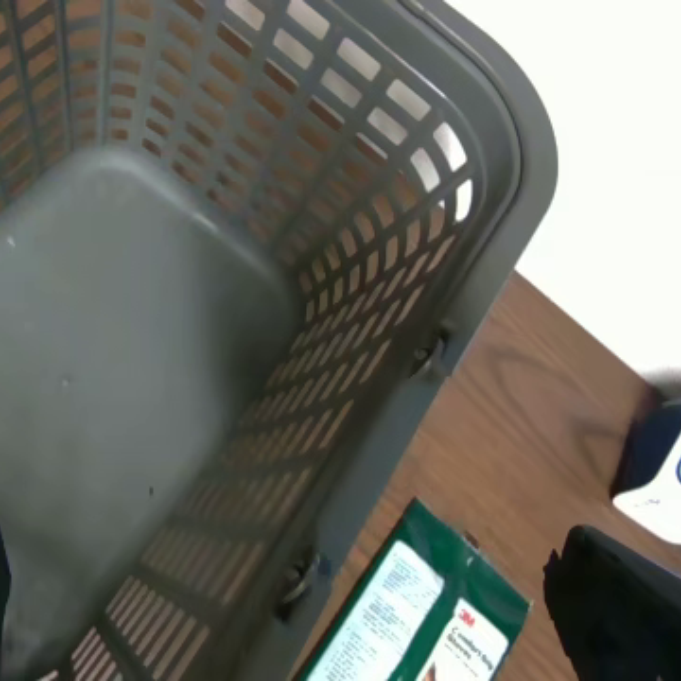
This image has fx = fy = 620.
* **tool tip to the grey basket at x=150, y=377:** 398 mm
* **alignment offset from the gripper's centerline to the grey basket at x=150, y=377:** left by 106 mm, down by 164 mm
